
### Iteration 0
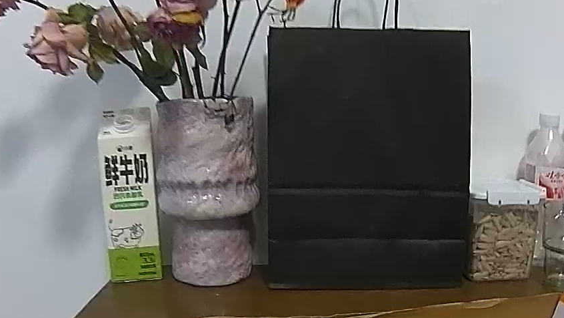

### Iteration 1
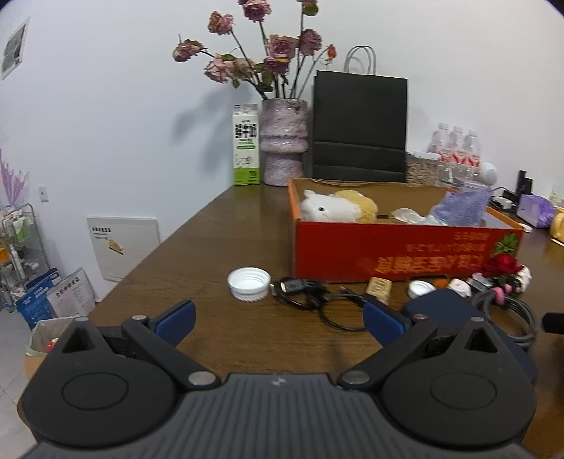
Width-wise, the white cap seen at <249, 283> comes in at 0.042 m.
